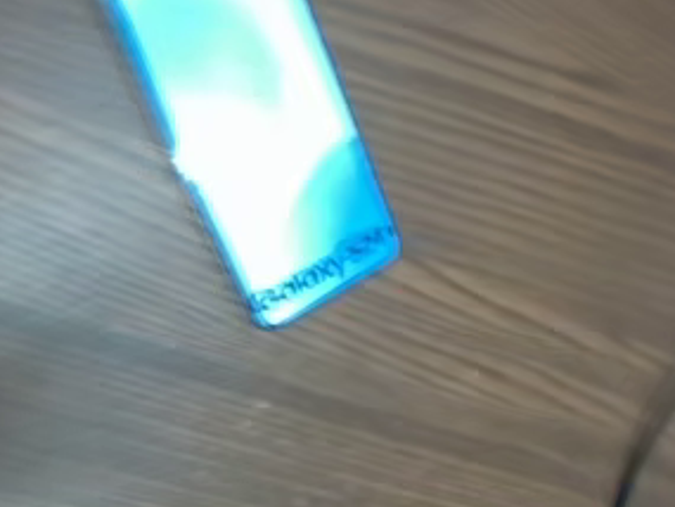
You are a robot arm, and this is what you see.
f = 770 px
Please tell me the depth of the surface at [278, 150] as seen from the camera. Answer in centimetres. Answer: Approx. 31.4 centimetres
Could you work out the distance between the surface at [214, 330] and the surface at [256, 420]? Answer in centimetres. Answer: Approx. 4.4 centimetres
Tell me the distance between the camera and the surface at [214, 330]. Answer in centimetres. Answer: Approx. 31.0 centimetres
How much extra depth does the surface at [453, 287] have over the surface at [3, 185]? Answer in centimetres. Answer: Approx. 10.0 centimetres
How far is the surface at [3, 185] from the surface at [278, 150]? Answer in centimetres. Answer: Approx. 10.7 centimetres
If I'm looking through this camera, how far away is the surface at [463, 434]? Answer in centimetres. Answer: Approx. 37.5 centimetres
Give me the direct distance from the surface at [425, 207] to the surface at [453, 287]. Answer in centimetres. Answer: Approx. 4.1 centimetres
What distance separates the surface at [425, 207] from the camera? Answer in centimetres. Answer: Approx. 36.1 centimetres
